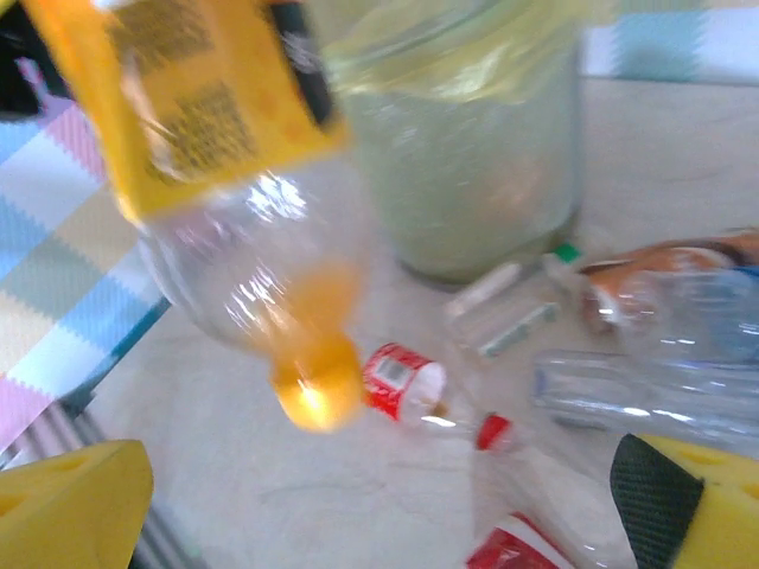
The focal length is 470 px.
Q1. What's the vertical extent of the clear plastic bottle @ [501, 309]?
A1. 4.6 cm.

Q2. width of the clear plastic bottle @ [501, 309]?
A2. 6.5 cm.

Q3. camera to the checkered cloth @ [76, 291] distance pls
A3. 61.7 cm.

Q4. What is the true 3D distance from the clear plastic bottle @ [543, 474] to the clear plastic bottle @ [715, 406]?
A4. 12.7 cm.

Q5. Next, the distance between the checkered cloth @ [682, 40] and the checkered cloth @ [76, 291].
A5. 79.5 cm.

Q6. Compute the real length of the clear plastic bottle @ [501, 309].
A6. 15.7 cm.

